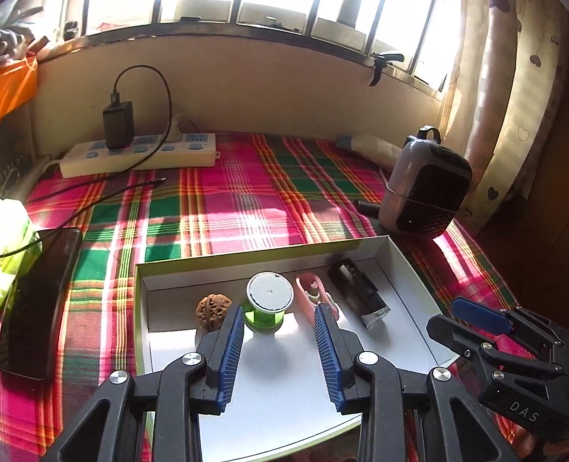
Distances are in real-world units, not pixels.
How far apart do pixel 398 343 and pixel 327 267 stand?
0.335 feet

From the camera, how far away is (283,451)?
9.2 cm

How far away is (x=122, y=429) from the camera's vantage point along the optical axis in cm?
4.0

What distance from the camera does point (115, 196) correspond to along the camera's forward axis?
10.27 inches

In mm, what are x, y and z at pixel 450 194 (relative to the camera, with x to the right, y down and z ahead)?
(210, -50, 265)

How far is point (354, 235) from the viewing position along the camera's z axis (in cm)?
30.0

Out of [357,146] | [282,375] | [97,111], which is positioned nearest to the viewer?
[282,375]

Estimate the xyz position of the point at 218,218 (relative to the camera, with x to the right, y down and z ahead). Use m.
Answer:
(-0.072, -0.015, 0.266)

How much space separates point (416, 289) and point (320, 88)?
0.413m

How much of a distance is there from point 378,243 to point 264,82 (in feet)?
1.163

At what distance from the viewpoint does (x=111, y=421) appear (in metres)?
0.040

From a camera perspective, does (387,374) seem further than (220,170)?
No

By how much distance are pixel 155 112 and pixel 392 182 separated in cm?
40.3

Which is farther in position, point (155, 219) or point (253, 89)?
point (253, 89)

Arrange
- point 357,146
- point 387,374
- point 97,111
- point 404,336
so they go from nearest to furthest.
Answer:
point 387,374
point 404,336
point 97,111
point 357,146

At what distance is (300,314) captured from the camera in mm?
199

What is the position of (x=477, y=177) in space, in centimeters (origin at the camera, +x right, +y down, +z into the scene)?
(39.7, -11.8, 39.4)

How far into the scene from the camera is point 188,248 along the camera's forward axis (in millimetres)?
225

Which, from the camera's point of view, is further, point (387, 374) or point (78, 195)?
point (78, 195)

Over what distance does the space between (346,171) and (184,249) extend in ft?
1.059

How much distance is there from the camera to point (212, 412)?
0.062m

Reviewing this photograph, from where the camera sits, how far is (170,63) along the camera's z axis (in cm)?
32.5

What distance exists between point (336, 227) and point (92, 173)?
0.357m
